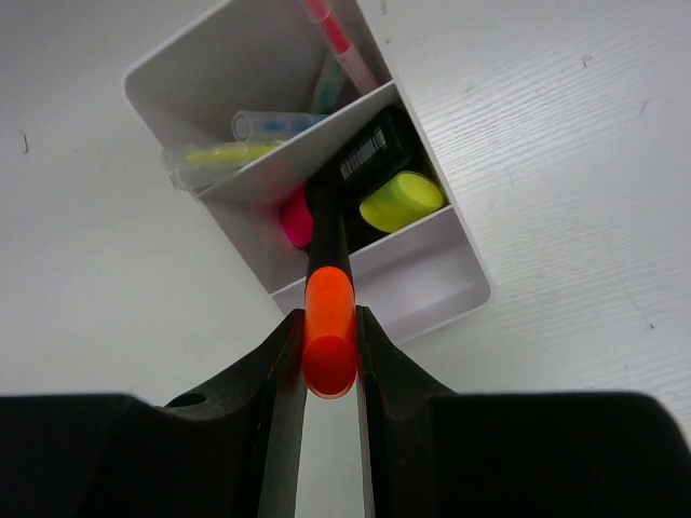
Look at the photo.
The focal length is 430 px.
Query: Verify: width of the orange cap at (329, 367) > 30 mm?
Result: Nope.
